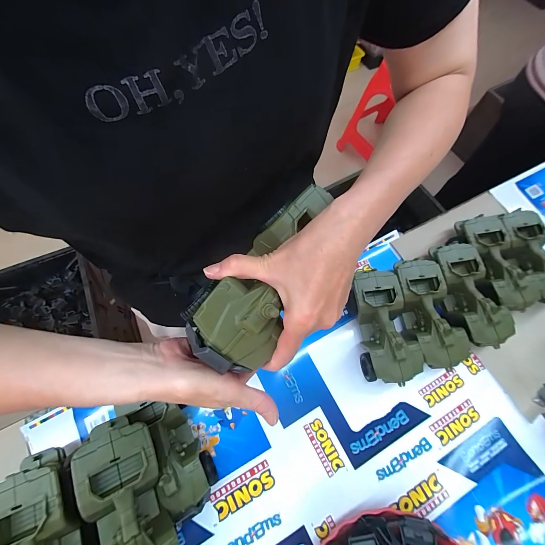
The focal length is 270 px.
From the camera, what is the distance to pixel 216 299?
21.1cm

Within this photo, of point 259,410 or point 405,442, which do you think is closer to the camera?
point 259,410

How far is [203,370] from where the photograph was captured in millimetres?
221

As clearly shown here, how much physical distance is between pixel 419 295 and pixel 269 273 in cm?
33.9

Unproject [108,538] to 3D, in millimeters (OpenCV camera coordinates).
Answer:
(-184, 298, 297)

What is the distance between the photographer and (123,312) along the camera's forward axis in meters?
1.07

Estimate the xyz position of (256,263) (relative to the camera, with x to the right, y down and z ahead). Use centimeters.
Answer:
(-1.3, -0.8, 21.4)

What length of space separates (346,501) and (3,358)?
46.1 cm

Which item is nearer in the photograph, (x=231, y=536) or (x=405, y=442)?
(x=231, y=536)

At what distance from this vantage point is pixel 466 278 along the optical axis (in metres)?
0.46

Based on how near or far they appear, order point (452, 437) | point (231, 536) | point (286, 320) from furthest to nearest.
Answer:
point (452, 437)
point (231, 536)
point (286, 320)

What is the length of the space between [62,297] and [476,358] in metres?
1.25

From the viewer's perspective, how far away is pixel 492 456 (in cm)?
42.1

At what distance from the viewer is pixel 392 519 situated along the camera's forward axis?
352 mm

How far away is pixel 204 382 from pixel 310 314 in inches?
4.08

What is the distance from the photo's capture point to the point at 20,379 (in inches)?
7.68

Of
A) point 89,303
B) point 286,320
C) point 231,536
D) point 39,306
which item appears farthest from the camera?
point 39,306

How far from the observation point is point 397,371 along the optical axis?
40.3cm

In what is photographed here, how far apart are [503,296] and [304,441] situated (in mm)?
419

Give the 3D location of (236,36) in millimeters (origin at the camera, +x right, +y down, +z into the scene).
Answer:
(-18, -118, 132)

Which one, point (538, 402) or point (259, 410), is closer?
point (259, 410)

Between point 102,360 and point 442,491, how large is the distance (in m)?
0.51

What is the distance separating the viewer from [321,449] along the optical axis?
0.42 meters
